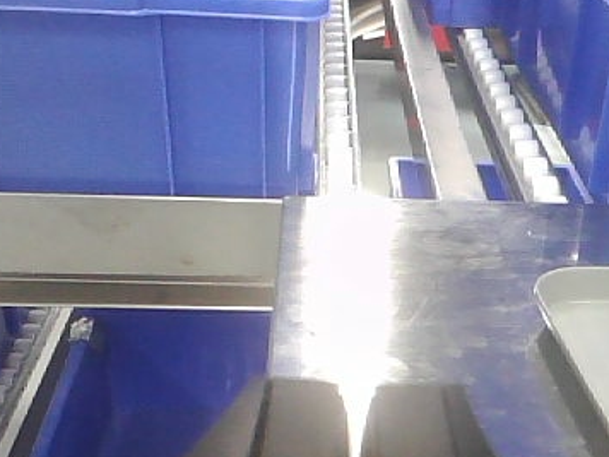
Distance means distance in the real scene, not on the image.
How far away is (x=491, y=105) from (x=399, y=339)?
484 millimetres

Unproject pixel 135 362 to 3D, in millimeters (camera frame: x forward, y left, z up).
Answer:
(1166, 228, -182)

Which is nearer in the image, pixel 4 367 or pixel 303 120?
pixel 303 120

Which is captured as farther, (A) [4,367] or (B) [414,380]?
(A) [4,367]

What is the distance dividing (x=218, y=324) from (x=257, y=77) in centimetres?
64.2

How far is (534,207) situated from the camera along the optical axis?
577 mm

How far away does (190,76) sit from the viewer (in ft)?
1.83

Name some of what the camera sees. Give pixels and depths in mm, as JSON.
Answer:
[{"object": "shelf", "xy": [50, 247], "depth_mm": 627}]

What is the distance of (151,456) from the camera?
1.15 meters

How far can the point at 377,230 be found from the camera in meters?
0.53

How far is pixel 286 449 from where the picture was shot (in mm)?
100

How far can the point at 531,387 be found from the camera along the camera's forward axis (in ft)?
1.24

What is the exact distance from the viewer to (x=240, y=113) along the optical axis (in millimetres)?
572

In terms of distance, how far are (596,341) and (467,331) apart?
62 millimetres

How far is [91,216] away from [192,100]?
117mm

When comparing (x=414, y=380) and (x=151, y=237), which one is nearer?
(x=414, y=380)

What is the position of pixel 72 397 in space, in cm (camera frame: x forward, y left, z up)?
(100.8, 27.0, -19.9)

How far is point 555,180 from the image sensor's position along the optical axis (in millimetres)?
685
